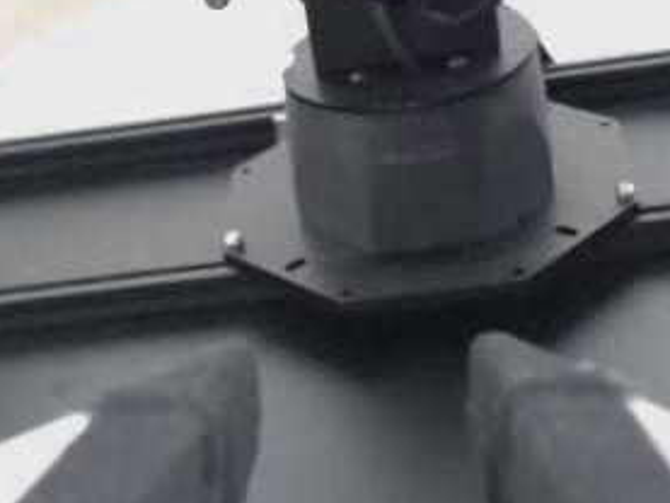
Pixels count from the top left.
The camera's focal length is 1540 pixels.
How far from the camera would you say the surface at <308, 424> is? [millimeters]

660 millimeters.

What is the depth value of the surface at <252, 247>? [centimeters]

75.2 centimeters.

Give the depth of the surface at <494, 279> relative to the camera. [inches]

27.4 inches.

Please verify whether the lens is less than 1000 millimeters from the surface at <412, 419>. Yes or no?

Yes.

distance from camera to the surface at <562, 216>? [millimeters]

731 millimeters.

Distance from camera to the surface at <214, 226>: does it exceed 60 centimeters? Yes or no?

Yes.

